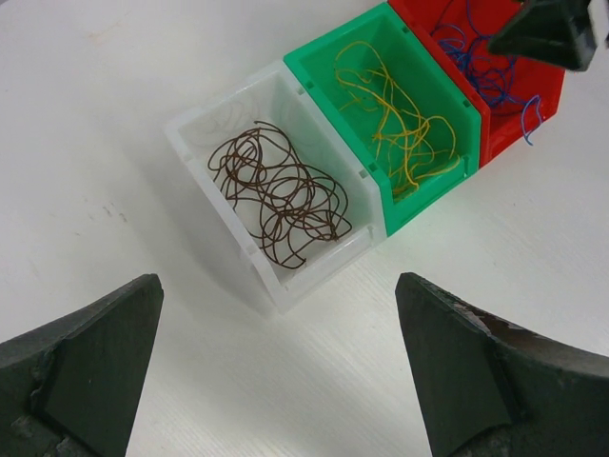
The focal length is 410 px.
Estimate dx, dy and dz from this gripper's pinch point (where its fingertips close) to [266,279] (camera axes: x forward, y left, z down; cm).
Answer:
(17.0, 2.0, 2.1)

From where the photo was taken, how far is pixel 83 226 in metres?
0.366

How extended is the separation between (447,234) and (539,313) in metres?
0.120

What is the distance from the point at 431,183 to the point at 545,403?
0.333m

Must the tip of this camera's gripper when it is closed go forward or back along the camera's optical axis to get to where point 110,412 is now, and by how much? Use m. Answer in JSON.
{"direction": "back", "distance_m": 0.048}

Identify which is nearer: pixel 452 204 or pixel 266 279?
pixel 266 279

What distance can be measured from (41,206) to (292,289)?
0.244 m

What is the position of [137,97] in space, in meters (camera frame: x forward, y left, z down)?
(0.404, 0.168, -0.131)

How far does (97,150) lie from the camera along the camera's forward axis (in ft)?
1.262

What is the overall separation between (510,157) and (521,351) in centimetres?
43.3

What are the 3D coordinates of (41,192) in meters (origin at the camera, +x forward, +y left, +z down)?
(0.367, 0.244, -0.033)

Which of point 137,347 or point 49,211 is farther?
point 49,211

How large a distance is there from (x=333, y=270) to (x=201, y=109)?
0.585ft

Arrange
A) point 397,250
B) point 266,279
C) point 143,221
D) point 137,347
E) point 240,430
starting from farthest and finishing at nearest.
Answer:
point 397,250 → point 143,221 → point 240,430 → point 266,279 → point 137,347

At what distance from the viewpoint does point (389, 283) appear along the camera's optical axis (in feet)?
1.322

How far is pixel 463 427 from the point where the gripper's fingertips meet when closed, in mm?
75

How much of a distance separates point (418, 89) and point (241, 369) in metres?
0.310

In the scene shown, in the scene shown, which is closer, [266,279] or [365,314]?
[266,279]

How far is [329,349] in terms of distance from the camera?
1.243ft

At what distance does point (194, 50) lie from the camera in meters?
0.426

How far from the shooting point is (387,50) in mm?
403

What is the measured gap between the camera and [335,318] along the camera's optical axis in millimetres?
386

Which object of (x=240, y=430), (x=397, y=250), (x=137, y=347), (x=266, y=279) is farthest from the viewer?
(x=397, y=250)

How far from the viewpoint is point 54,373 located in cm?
7.6

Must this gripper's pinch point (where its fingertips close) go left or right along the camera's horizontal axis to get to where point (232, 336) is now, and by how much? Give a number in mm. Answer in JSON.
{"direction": "left", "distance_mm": 55}

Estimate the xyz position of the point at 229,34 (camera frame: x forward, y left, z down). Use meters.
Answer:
(0.437, 0.081, -0.208)

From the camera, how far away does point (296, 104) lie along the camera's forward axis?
1.160 ft
